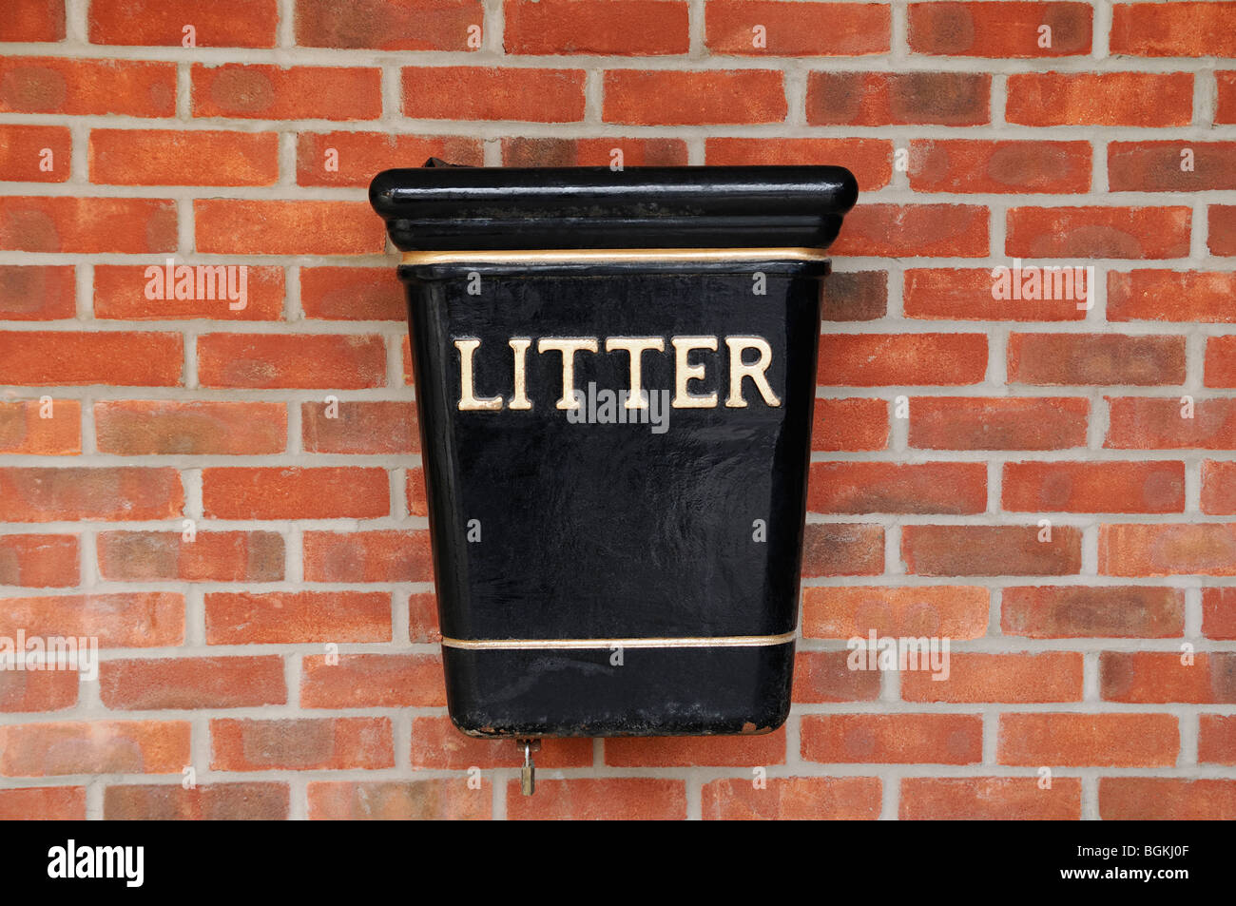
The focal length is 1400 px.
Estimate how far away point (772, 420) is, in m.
1.469
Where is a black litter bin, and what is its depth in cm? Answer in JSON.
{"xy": [617, 433], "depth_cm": 147.2}
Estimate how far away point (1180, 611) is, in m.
1.702
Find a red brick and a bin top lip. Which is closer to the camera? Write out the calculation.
Red brick: at (894, 612), depth ≈ 170.4 cm
Bin top lip: at (610, 205), depth ≈ 143.9 cm
Compare the depths: 143.9 < 170.4
Closer to the camera: bin top lip
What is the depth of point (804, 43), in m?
1.657
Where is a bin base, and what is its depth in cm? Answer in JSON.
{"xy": [618, 691], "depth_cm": 150.0}
